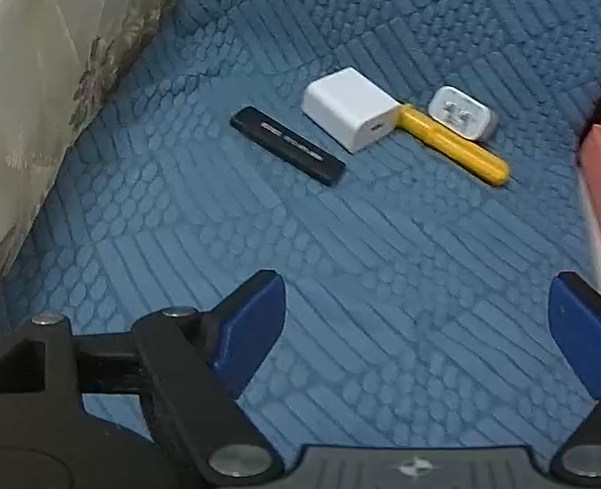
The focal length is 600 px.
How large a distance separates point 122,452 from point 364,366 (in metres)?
0.262

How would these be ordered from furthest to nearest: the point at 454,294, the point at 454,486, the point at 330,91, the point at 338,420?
the point at 330,91 → the point at 454,294 → the point at 338,420 → the point at 454,486

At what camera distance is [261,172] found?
0.388 m

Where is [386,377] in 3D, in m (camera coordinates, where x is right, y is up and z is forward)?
(0.044, -0.073, 0.318)

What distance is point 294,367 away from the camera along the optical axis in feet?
1.023

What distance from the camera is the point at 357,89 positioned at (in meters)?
0.421

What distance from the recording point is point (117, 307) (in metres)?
0.309

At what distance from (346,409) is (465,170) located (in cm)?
21.1

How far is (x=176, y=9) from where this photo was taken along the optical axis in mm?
451

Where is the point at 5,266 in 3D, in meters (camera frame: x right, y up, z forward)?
(-0.158, -0.017, 0.289)

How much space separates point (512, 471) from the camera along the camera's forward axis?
0.060 m

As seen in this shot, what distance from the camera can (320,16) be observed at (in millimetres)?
435

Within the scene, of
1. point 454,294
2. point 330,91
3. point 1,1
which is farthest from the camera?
point 330,91

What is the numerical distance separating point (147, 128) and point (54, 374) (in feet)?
1.066

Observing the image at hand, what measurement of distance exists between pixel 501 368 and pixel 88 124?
302mm

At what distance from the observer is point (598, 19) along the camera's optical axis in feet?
1.257

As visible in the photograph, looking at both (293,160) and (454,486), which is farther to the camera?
(293,160)

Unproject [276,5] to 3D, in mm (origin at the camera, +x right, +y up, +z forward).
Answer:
(-23, 183, 436)

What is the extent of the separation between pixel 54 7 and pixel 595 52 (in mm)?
383

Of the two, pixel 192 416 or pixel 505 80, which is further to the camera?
pixel 505 80

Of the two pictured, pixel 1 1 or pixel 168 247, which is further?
pixel 168 247

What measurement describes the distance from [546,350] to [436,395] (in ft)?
0.271

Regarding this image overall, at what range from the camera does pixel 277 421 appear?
0.293m
